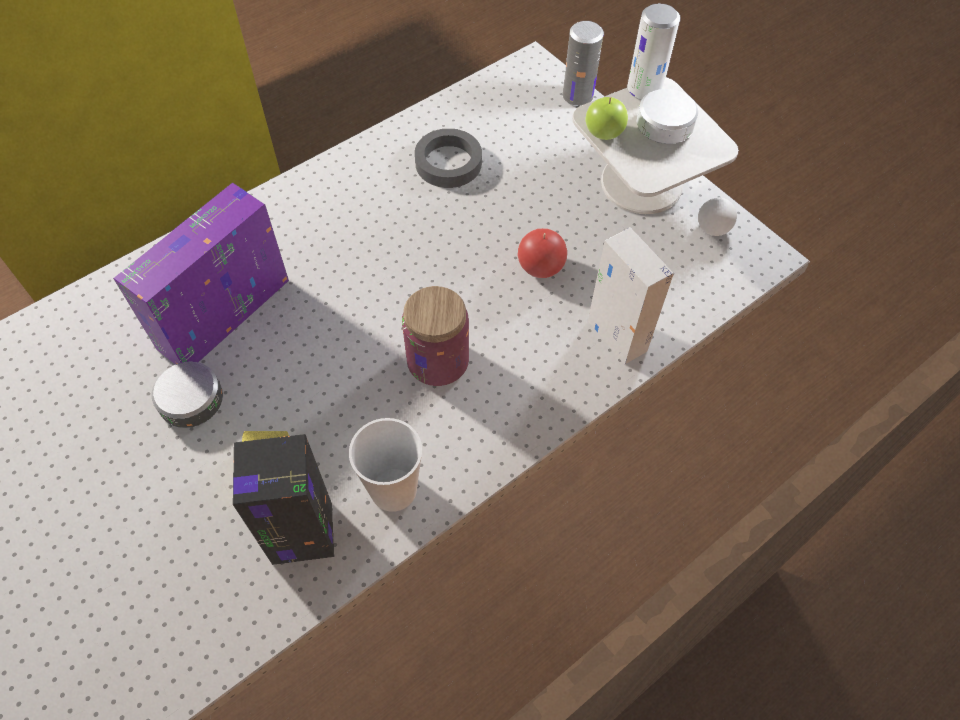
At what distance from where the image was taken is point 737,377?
212.2 cm

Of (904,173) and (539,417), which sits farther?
(904,173)

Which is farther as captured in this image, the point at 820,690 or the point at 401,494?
the point at 820,690

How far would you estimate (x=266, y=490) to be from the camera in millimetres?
837

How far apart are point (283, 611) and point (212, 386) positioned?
307 millimetres

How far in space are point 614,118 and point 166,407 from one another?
2.375ft

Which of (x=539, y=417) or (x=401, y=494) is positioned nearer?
(x=401, y=494)

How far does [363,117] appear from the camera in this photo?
2.60m

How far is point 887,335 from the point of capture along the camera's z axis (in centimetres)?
219.3

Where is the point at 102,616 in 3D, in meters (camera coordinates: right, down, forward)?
(-0.437, 0.297, 0.962)

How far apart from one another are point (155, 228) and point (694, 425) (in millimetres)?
1511

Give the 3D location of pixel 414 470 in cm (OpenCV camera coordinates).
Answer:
(-7.4, 12.5, 93.8)

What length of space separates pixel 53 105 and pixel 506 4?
1.64 meters

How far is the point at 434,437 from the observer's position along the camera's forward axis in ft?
3.56

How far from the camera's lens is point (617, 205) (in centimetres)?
129.3

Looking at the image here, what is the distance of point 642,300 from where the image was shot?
40.11 inches

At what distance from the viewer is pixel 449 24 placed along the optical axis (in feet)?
9.32
